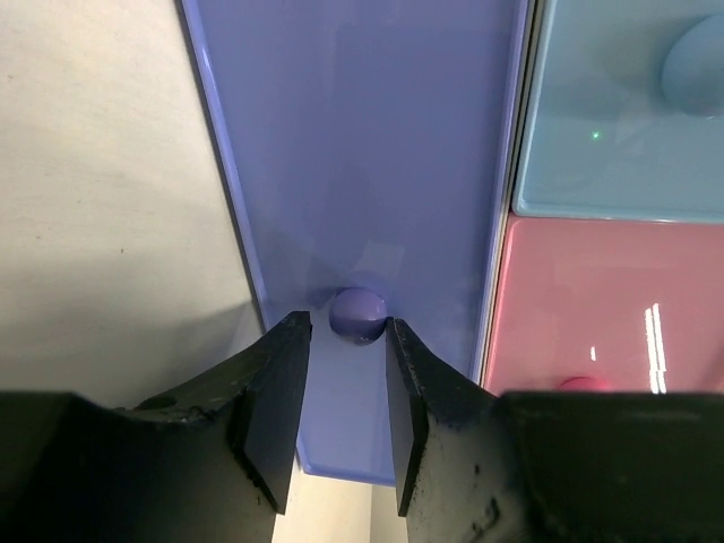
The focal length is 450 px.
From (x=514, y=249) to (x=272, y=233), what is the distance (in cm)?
7.2

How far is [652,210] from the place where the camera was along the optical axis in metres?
0.113

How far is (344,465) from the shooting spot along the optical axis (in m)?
0.208

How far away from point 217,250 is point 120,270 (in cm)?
4.1

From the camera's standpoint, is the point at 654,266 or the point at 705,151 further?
the point at 654,266

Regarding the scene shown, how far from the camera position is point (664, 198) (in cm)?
11.0

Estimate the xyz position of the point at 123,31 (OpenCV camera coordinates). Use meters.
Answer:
(-0.048, -0.049, 0.088)

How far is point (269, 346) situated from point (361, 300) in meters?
0.039

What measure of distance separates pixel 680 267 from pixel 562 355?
4.5 cm

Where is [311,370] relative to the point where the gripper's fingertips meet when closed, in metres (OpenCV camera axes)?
(-0.013, 0.020, 0.021)

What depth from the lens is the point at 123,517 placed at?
43 millimetres

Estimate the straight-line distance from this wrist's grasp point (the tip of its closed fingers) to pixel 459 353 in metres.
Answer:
0.040

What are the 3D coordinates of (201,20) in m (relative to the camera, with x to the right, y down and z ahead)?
(-0.037, -0.060, 0.103)

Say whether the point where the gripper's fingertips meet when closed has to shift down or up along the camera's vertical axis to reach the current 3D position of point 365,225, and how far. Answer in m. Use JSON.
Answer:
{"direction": "up", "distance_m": 0.031}

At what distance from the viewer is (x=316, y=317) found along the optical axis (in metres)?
0.154

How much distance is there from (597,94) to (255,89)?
80mm

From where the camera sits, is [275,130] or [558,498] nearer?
[558,498]

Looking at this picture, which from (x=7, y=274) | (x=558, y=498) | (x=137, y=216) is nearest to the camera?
(x=558, y=498)

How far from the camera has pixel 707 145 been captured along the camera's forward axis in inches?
3.96

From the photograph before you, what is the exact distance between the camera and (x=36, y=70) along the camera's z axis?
70 millimetres

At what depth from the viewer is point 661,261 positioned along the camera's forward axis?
0.123 m

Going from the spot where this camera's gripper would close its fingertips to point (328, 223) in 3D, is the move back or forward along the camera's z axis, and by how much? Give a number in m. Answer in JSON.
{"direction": "back", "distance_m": 0.021}

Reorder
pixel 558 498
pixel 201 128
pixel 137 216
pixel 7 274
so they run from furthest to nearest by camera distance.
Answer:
1. pixel 201 128
2. pixel 137 216
3. pixel 7 274
4. pixel 558 498

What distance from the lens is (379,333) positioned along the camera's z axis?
144mm

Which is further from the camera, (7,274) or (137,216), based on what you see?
(137,216)

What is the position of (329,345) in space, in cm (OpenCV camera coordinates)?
(-1.2, 2.5, 16.0)

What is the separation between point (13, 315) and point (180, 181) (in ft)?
0.173
